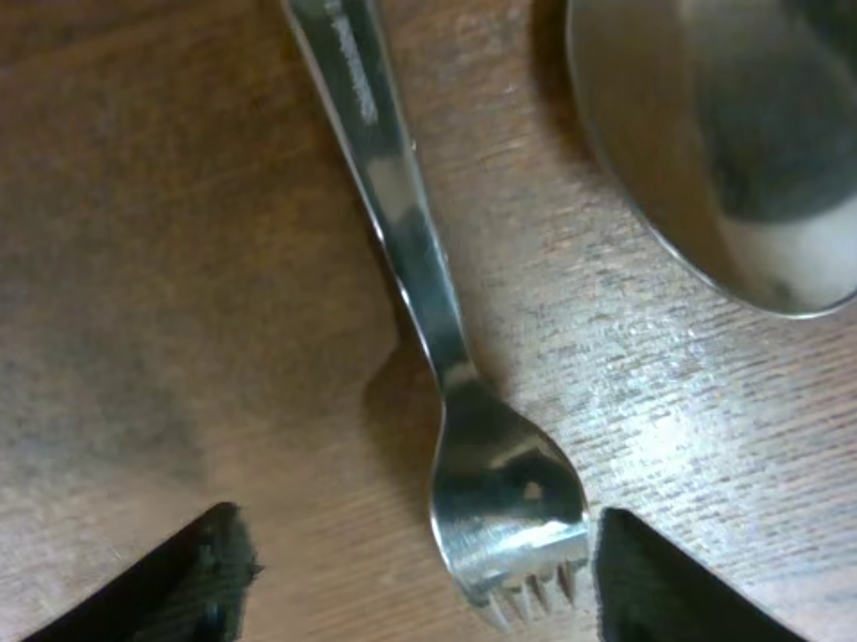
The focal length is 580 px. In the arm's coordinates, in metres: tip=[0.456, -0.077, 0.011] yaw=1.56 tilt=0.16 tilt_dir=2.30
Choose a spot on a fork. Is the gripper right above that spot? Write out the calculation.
Fork: at (508, 499)
Where the gripper would land: (406, 476)
Error right in the picture: about 0.016 m
Error up in the picture: about 0.003 m
Picture right, in the arm's axes = (cos(yaw), sin(yaw)) = (cos(1.56), sin(1.56)) = (0.011, 1.000)
Picture up, in the arm's axes = (-sin(yaw), cos(yaw)) = (-1.000, 0.011)
Move = error right * picture right + error up * picture up = 0.016 * (0.011, 1.000) + 0.003 * (-1.000, 0.011) = (-0.003, 0.016) m
Target = tip + move = (0.456, -0.077) + (-0.003, 0.016) = (0.453, -0.061) m
Distance to move = sqrt((-0.003)^2 + 0.016^2) = 0.016 m
Lined up (within 0.02 m)? 0.016 < 0.02, so yes
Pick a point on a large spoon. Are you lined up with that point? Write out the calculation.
Large spoon: at (735, 90)
Where the gripper would land: (406, 476)
Error right in the picture: about 0.040 m
Error up in the picture: about 0.068 m
Picture right, in the arm's axes = (cos(yaw), sin(yaw)) = (cos(1.56), sin(1.56)) = (0.011, 1.000)
Picture up, in the arm's axes = (-sin(yaw), cos(yaw)) = (-1.000, 0.011)
Move = error right * picture right + error up * picture up = 0.040 * (0.011, 1.000) + 0.068 * (-1.000, 0.011) = (-0.068, 0.041) m
Target = tip + move = (0.456, -0.077) + (-0.068, 0.041) = (0.388, -0.036) m
Distance to move = sqrt((-0.068)^2 + 0.041^2) = 0.079 m
Lined up (within 0.02 m)? 0.079 >= 0.02, so no
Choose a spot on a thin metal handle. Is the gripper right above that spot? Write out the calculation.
Thin metal handle: at (337, 27)
Where the gripper would land: (406, 476)
Error right in the picture: about -0.011 m
Error up in the picture: about 0.076 m
Picture right, in the arm's axes = (cos(yaw), sin(yaw)) = (cos(1.56), sin(1.56)) = (0.011, 1.000)
Picture up, in the arm's axes = (-sin(yaw), cos(yaw)) = (-1.000, 0.011)
Move = error right * picture right + error up * picture up = -0.011 * (0.011, 1.000) + 0.076 * (-1.000, 0.011) = (-0.076, -0.010) m
Target = tip + move = (0.456, -0.077) + (-0.076, -0.010) = (0.380, -0.087) m
Distance to move = sqrt((-0.076)^2 + (-0.010)^2) = 0.077 m
Lined up (within 0.02 m)? 0.077 >= 0.02, so no
